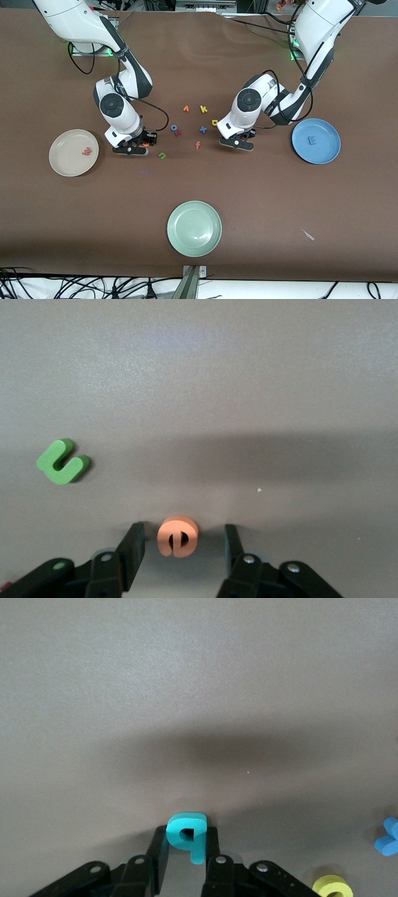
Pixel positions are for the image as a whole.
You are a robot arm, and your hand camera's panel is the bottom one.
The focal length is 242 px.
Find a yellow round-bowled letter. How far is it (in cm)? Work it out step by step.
Pixel: (333, 886)
Edges: (312, 885), (348, 885)
Apparent size = 348 - 312 = 36 px
Actual size ≈ 2.2 cm
Depth = focal length · actual size / apparent size = 242 · 2.2 / 36 = 14.8 cm
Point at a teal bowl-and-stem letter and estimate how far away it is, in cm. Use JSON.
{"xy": [186, 833], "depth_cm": 15.5}
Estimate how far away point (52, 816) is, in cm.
15.4
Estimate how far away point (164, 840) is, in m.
0.15
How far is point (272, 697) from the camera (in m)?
0.14
